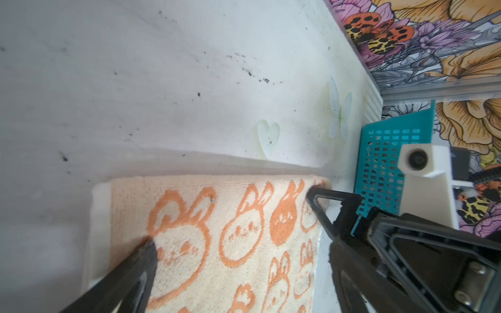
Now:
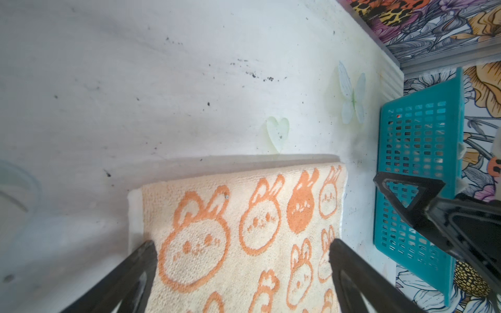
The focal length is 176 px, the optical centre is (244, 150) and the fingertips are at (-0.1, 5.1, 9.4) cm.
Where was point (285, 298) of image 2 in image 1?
out of view
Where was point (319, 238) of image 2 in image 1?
[299, 252]
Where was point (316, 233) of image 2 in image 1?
[295, 247]
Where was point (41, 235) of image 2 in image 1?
out of view
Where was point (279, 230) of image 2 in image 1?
[260, 241]
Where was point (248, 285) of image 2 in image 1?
[222, 301]
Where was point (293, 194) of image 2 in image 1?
[278, 204]
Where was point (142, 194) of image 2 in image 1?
[111, 188]
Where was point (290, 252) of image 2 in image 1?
[269, 265]
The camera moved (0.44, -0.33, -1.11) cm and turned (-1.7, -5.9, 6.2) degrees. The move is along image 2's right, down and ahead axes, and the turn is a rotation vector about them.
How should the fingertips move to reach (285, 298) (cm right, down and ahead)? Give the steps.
Same point in image 1: out of view, so can't triangulate
Estimated depth ≈ 17.7 cm
Right of the camera ≈ 4.1 cm
Down from the camera ≈ 13.9 cm
From the fingertips = (right, down, depth) - fingertips = (4.1, 13.9, 17.7) - (-0.1, 5.1, 9.4) = (4.2, 8.8, 8.3) cm
If I closed now, would that point be between the fingertips? no
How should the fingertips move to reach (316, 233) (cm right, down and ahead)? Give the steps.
Same point in image 1: (295, 247)
Lens distortion: small
Without the rotation = (295, 247) rotated by (1.7, 5.9, -6.2) degrees = (325, 237)
Disparity in x = 325 - 316 = 9 px, too small to triangulate
Estimated depth ≈ 21.2 cm
Right of the camera ≈ 8.7 cm
Down from the camera ≈ 9.4 cm
From the fingertips = (right, down, depth) - fingertips = (8.7, 9.4, 21.2) - (-0.1, 5.1, 9.4) = (8.8, 4.3, 11.8) cm
If I closed now, would that point be between the fingertips? no
